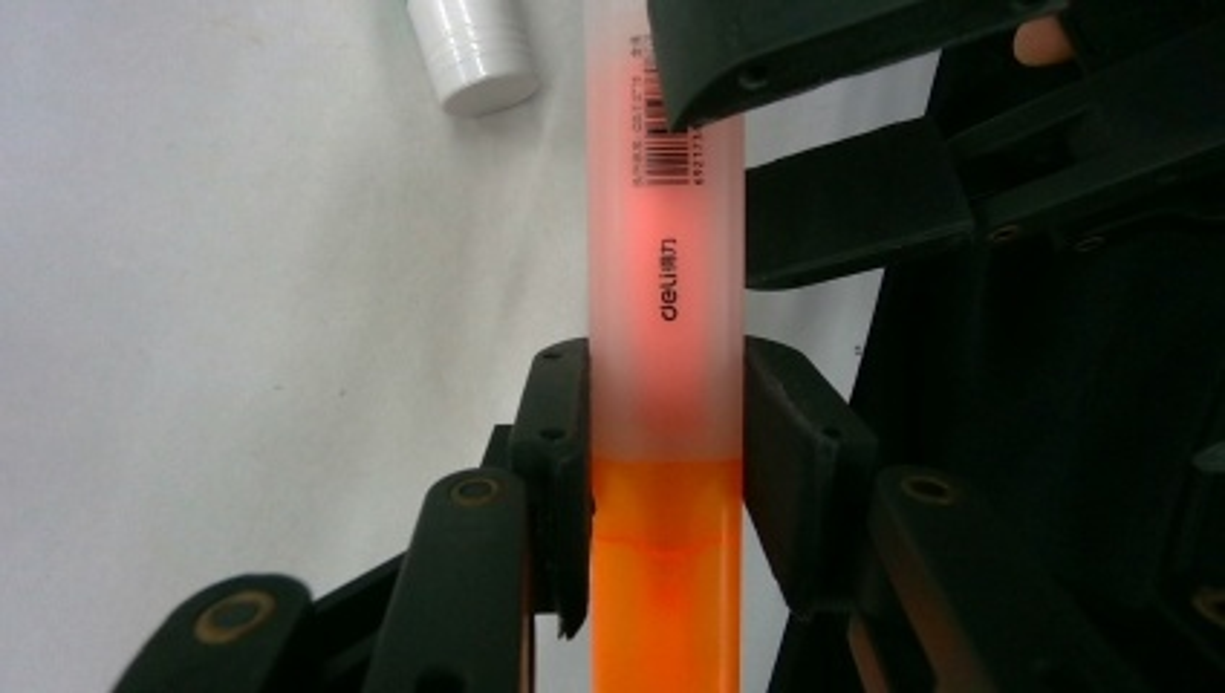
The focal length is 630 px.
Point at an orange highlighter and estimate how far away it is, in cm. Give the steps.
Position in the image: (665, 177)
Edge pixels: (592, 347), (742, 345)
Size in the image = √((742 - 592)² + (347 - 345)²) = 150 px
Actual size ≈ 2.1 cm
Depth = focal length × actual size / size in the image = 630 × 2.1 / 150 = 8.8 cm
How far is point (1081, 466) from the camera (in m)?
0.208
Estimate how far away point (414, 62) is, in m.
0.167
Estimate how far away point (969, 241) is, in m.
0.109
